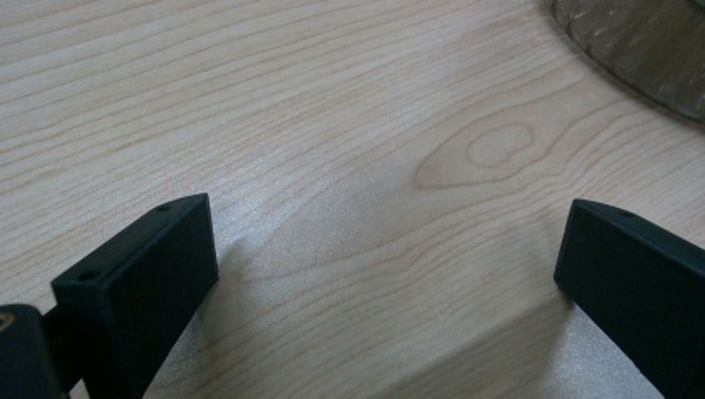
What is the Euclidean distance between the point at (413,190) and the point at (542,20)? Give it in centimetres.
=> 9.3 cm
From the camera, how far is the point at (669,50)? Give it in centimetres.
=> 10.7 cm
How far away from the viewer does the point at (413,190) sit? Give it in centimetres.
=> 10.7 cm
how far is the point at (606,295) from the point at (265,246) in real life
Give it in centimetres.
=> 8.1 cm
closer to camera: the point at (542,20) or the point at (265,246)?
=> the point at (265,246)
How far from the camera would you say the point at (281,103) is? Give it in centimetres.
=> 12.1 cm
